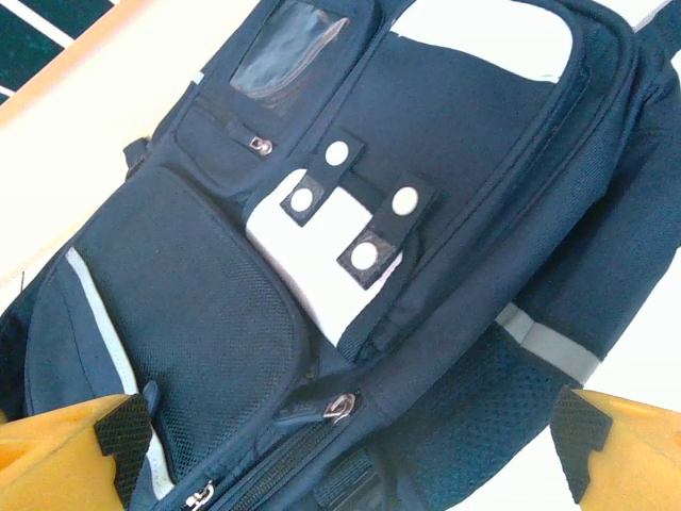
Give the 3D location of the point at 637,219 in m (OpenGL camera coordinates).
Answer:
(0.112, 0.015, -0.156)

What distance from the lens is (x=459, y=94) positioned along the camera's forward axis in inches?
8.13

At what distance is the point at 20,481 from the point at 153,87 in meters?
0.400

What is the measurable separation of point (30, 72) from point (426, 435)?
0.417 metres

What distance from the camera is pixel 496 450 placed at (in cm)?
15.4

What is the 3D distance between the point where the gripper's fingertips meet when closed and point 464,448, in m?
0.090

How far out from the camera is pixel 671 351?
0.590 ft

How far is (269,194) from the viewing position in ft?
0.844

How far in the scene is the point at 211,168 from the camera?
294 mm

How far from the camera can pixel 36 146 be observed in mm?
395

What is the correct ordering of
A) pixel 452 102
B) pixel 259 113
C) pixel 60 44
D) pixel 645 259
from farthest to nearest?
pixel 60 44 > pixel 259 113 > pixel 452 102 > pixel 645 259

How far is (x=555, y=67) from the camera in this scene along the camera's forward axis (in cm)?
18.4

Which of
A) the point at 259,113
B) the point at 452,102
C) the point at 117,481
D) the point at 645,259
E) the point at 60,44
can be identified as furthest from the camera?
the point at 60,44

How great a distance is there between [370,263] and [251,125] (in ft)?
0.485

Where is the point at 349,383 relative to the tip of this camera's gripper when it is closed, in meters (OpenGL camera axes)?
(0.002, -0.022, -0.097)

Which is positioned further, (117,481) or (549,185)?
(549,185)

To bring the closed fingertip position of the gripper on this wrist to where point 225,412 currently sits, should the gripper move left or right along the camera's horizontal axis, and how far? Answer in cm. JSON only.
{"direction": "left", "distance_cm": 5.6}

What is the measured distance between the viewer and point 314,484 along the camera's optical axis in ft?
0.583

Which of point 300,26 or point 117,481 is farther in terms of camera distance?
point 300,26

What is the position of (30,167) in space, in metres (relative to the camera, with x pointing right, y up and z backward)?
(-0.304, 0.091, -0.408)

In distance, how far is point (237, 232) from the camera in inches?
10.01

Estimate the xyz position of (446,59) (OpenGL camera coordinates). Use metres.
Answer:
(0.055, 0.104, -0.216)

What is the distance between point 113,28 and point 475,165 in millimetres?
328

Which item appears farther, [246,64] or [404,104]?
[246,64]

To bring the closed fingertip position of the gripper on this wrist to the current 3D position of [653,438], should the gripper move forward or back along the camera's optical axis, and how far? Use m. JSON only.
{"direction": "back", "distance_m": 0.027}

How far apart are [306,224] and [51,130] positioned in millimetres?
312

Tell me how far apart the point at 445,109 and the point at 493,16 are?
53mm
